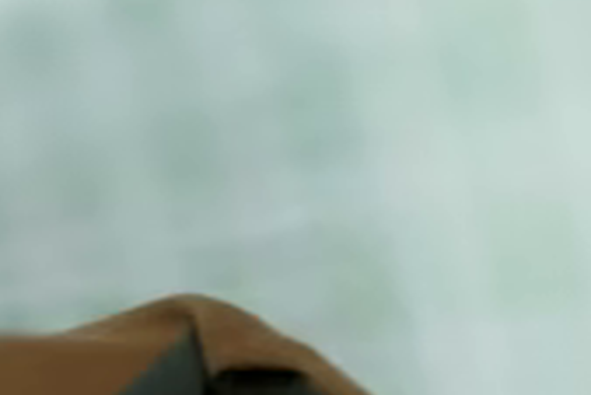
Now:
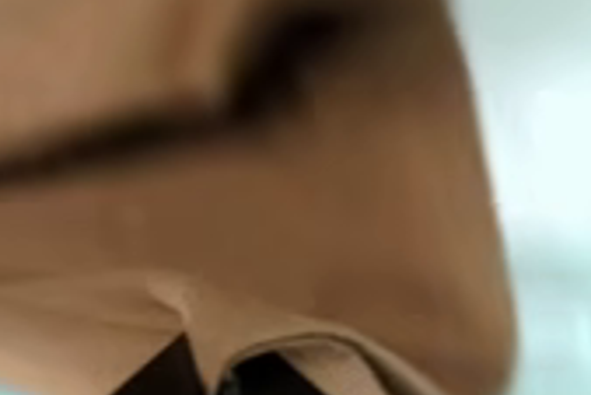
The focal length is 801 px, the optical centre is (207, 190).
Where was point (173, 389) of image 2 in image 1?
on the gripper
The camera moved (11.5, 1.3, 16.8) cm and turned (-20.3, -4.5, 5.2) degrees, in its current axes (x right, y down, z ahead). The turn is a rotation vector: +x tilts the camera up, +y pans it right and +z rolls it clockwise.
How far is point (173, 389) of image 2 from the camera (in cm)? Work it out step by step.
Same point in image 1: it moves with the camera, so can't triangulate
Depth by eye ≈ 15.1 cm
